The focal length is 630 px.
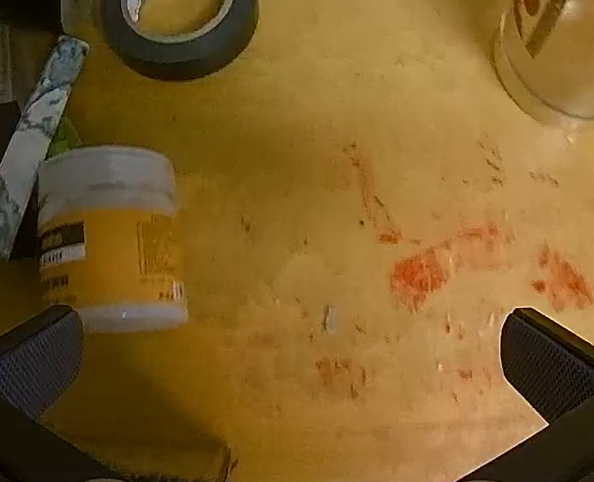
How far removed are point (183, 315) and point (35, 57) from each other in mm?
148

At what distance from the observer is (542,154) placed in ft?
0.883

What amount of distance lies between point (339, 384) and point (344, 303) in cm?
3.3

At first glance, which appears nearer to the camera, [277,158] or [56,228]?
[56,228]

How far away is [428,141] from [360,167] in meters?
0.032

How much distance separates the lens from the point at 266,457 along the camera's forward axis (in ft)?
0.802

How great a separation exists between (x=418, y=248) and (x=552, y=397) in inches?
6.08

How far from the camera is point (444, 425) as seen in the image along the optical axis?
246 millimetres

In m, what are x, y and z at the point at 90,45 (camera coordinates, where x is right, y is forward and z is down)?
(-0.098, 0.283, -0.091)

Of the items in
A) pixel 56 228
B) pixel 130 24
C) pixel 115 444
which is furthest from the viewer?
pixel 130 24

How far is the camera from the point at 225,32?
0.265 m

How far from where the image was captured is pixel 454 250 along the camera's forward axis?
0.261 meters

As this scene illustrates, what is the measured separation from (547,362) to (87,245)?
0.497 ft

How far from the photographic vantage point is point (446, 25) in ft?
0.931

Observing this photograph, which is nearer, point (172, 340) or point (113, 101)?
point (172, 340)

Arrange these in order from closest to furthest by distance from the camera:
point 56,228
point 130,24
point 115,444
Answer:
point 56,228 < point 115,444 < point 130,24

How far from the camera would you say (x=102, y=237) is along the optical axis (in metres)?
0.209

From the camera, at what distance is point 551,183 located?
0.266 metres

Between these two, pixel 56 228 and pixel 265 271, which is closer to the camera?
pixel 56 228

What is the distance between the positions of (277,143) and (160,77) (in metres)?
0.061

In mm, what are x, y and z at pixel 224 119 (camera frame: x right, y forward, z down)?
(-32, 275, -52)

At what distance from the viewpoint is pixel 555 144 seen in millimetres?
270

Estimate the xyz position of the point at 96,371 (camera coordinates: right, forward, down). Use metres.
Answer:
(-0.081, 0.252, 0.055)
